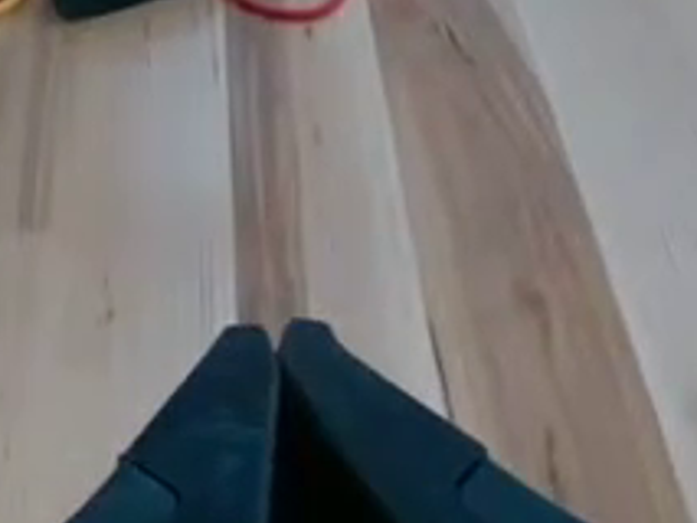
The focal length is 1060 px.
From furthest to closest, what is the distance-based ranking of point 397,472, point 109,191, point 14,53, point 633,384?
point 14,53, point 109,191, point 633,384, point 397,472

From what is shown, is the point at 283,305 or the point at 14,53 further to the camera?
the point at 14,53

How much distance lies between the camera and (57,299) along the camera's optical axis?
25.4cm

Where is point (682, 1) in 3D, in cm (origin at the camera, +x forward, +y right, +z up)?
(32.8, 9.7, 7.8)

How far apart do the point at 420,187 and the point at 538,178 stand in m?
0.030

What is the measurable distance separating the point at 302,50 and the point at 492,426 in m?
0.132

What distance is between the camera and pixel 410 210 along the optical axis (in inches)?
10.82

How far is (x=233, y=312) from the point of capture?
0.253 meters

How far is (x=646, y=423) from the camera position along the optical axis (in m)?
0.238

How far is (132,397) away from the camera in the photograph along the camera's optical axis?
0.237 meters

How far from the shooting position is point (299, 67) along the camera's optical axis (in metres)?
0.309

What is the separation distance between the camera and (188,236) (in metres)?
0.268

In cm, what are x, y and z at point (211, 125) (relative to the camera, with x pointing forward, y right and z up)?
(29.3, -3.9, 3.8)

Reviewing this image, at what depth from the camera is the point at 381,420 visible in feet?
0.267

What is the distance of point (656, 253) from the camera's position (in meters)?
0.267

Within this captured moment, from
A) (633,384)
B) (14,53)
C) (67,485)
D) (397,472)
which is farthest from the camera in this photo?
(14,53)

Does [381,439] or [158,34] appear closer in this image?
[381,439]

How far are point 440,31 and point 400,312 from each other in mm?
104

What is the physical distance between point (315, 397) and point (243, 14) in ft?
0.840

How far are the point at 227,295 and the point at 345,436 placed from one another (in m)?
0.180

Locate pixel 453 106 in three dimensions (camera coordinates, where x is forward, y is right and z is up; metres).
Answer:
(0.299, 0.028, 0.043)

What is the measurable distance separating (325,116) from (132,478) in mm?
233

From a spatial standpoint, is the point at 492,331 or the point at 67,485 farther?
the point at 492,331
